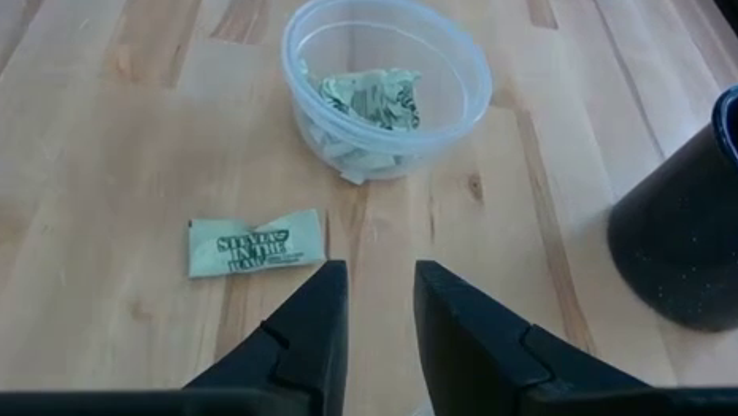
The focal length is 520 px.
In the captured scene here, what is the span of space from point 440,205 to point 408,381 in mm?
97

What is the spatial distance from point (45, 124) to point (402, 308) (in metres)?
0.195

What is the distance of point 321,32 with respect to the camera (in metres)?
0.269

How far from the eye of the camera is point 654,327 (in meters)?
0.270

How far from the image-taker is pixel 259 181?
259mm

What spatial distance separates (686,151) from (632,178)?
0.262ft

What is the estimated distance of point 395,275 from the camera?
0.249 m

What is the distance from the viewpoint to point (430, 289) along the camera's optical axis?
9.2 centimetres

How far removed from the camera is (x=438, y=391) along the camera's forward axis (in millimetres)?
90

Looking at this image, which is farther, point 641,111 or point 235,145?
point 641,111

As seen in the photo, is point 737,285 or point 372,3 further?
point 372,3

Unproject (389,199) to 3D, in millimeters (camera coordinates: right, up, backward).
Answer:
(10, 5, -273)

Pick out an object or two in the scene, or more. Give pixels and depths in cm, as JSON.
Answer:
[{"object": "loose packet", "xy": [254, 242], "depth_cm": 23.4}]

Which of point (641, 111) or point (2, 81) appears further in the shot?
point (641, 111)

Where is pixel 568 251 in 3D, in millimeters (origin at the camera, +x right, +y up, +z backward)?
(107, -23, -284)

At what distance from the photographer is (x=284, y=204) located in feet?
0.838

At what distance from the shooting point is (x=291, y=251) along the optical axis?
23.8 cm

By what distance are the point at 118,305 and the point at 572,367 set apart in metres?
0.194
